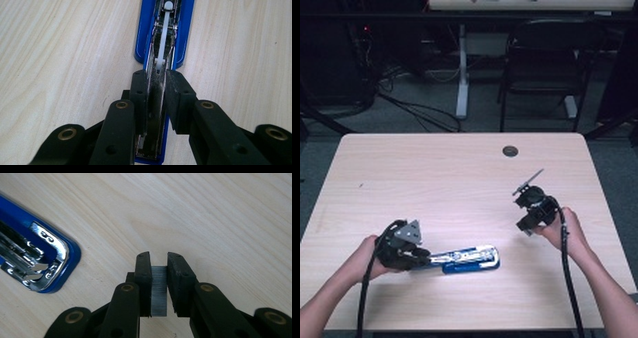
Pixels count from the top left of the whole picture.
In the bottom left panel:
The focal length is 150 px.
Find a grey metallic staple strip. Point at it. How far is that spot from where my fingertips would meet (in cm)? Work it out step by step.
Where the fingertips would meet: pixel (157, 264), depth ≈ 11.2 cm
Grey metallic staple strip: pixel (158, 289), depth ≈ 9.6 cm
Forward = object depth - fingertip depth = 9.6 - 11.2 = -1.6 cm
Right of the fingertips ≈ -0.1 cm
Down from the fingertips ≈ 1.5 cm
Straight-line distance = sqrt(forward^2 + right^2 + down^2) = sqrt((-1.6)^2 + (-0.1)^2 + 1.5^2) = 2.2 cm
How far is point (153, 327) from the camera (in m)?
0.14
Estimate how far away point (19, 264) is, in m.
0.13
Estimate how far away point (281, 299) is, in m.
0.14
